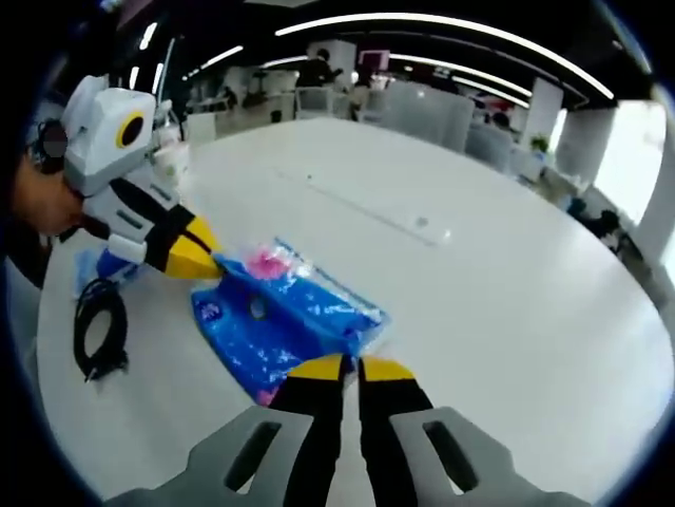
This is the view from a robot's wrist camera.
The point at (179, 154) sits 0.274 m from the camera.
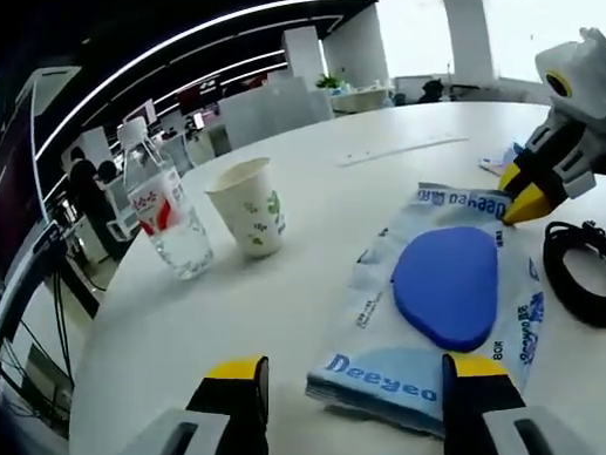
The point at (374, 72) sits 4.002 m from the camera.
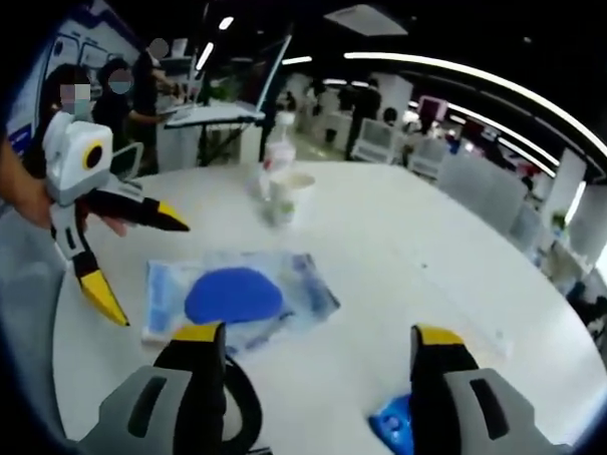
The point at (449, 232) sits 0.467 m from the camera.
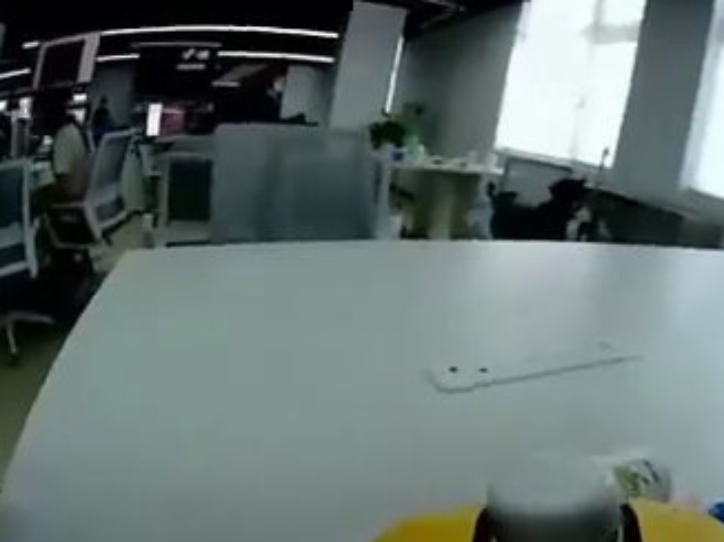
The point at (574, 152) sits 3.424 m from the camera.
